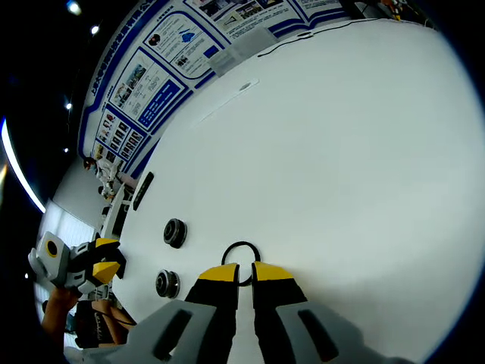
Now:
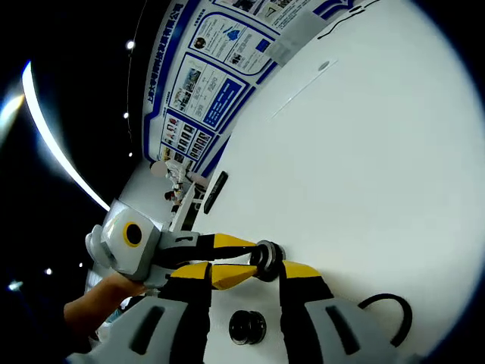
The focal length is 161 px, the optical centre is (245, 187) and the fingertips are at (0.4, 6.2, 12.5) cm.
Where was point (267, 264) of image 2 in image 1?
[173, 234]
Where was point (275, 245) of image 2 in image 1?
[180, 221]
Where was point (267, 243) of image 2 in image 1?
[175, 220]
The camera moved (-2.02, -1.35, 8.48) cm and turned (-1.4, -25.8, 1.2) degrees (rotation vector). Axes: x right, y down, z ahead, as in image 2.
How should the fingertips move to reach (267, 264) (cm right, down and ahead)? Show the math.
Same point in image 1: (173, 234)
Lens distortion: small
With the camera's turn undone = (173, 234) rotated by (1.4, 25.8, -1.2) degrees = (251, 227)
Disparity in y = 227 - 264 = -37 px
Pixels from centre = 227 - 187 = 40 px
Depth = (focal length * move down - pixels from centre * move ahead) / disparity = (161 * (-1.35) - 40 * 8.48) / (-37) = (-217.35 - 339.2) / (-37) = -556.55 / (-37) = 15.0 cm
Right of the camera ≈ 2.3 cm
Down from the camera ≈ 7.9 cm
From the fingertips = (right, down, depth) - fingertips = (2.3, 7.9, 15.0) - (0.4, 6.2, 12.5) = (1.9, 1.7, 2.5) cm
Between the fingers? no
